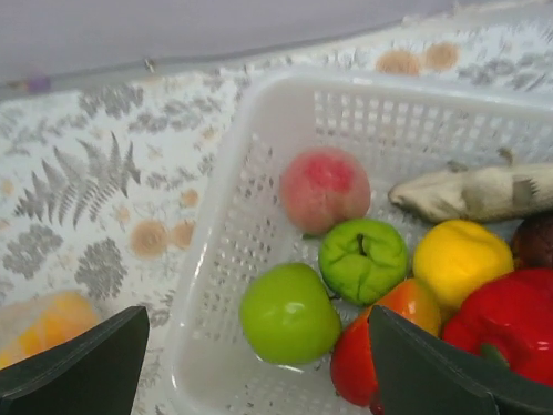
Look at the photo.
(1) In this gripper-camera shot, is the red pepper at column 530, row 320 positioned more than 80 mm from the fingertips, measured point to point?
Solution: Yes
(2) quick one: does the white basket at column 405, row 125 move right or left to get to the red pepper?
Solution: Right
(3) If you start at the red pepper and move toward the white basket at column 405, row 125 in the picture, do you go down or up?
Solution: Up
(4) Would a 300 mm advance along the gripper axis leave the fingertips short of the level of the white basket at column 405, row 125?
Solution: No
